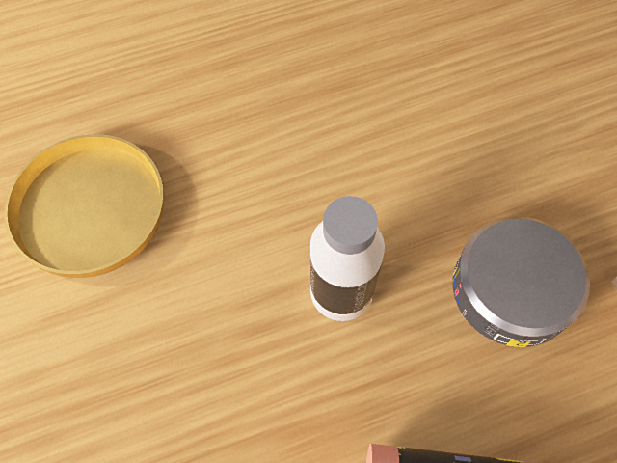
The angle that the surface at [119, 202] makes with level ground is 0°.
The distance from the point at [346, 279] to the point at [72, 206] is 228 mm.
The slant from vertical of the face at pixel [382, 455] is 41°.
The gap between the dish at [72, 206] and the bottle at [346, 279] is 117 mm.
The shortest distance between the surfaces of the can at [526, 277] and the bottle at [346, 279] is 55 mm.
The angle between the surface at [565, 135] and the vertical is 90°.
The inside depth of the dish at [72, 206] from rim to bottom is 13 mm.
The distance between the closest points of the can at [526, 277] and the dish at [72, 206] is 212 mm.
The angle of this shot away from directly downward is 25°.
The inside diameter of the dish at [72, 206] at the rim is 109 mm.
